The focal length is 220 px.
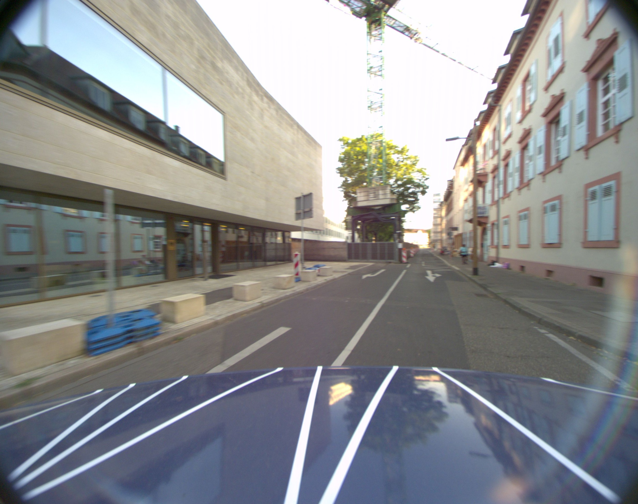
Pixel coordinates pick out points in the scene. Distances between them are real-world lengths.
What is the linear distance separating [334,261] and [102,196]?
62.6 feet

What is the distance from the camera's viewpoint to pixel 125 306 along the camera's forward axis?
6247mm

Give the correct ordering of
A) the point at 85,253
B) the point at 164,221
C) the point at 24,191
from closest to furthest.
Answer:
the point at 24,191, the point at 164,221, the point at 85,253

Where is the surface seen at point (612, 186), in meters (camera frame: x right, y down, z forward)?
(7.90, -1.84, 6.05)

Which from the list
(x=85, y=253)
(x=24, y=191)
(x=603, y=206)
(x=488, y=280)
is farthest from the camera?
(x=85, y=253)

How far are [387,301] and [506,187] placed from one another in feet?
43.5

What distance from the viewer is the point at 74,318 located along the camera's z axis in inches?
206

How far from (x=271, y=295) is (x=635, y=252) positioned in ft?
31.8

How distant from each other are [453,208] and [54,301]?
149 ft

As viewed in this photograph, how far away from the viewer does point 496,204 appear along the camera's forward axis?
15516 mm

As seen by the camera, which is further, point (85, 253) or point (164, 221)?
point (85, 253)

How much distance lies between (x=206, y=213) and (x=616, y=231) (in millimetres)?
12849

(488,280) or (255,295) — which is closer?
(255,295)

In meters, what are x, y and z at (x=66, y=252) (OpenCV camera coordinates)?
(-19.69, -0.18, 17.40)

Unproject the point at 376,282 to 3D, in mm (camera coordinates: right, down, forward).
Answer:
(2669, 1321, 10666)

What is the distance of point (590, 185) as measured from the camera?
6844 mm

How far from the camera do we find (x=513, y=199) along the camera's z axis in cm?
1276

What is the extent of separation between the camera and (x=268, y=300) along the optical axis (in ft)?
23.1

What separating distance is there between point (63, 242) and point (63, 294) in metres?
14.1

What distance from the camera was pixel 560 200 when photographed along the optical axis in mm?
8317

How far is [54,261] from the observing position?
16702 millimetres

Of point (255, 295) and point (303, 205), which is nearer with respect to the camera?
point (255, 295)

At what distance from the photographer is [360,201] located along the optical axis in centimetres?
2697
